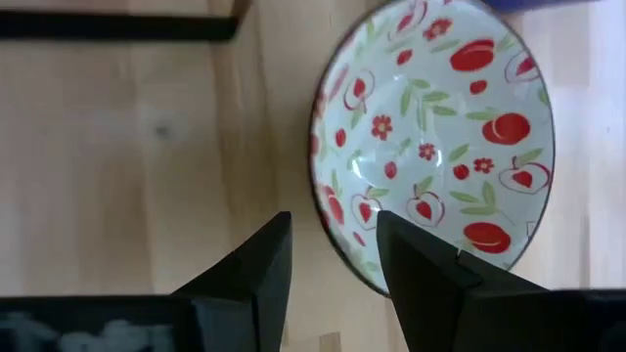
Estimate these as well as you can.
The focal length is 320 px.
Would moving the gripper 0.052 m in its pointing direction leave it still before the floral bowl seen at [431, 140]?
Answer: yep
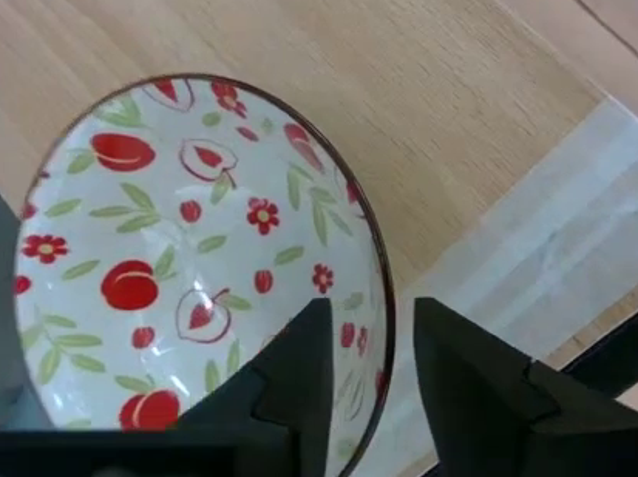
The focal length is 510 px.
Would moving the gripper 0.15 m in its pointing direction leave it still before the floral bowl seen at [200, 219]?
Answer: nope
